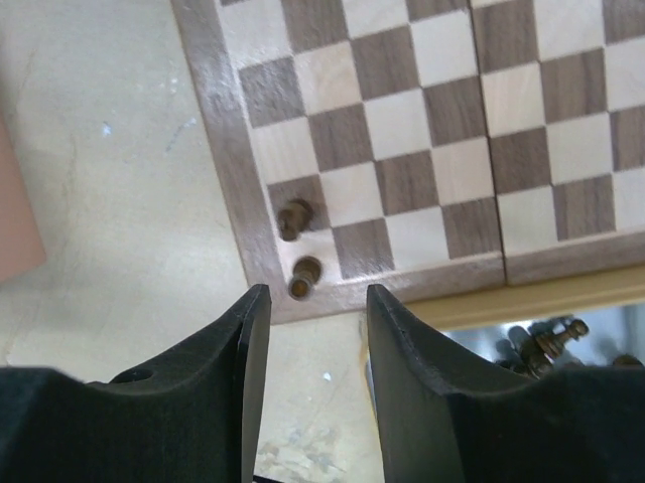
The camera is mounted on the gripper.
When you look at this picture and think about how far things are from the camera, which would you say is nearer, the point at (x=502, y=210) or the point at (x=13, y=187)? Reply in plain English.
the point at (x=502, y=210)
Where along the depth axis is the point at (x=285, y=122), counting from the camera? Round it. Reply in plain English.
Around 23 cm.
Please determine how far apart the point at (x=285, y=122) and the point at (x=502, y=210) are. Round it. Reply in plain English.
Somewhere around 12 cm.
Estimate depth: the point at (x=202, y=32). Round it. Reply in plain English.
The depth is 23 cm.
Measure the point at (x=148, y=83) to the point at (x=258, y=193), straight line. Round it. Reply in plain English.
Somewhere around 10 cm.
What's the distance from my viewpoint to the point at (x=478, y=194)? Round it. Reply in plain English.
It's about 23 cm away.
I'd like the distance from the camera to the point at (x=148, y=83). Round it. Reply in plain English.
26 cm or so.
What's the camera's distance to the point at (x=258, y=193)? Round it. Reply in plain English.
About 24 cm from the camera.
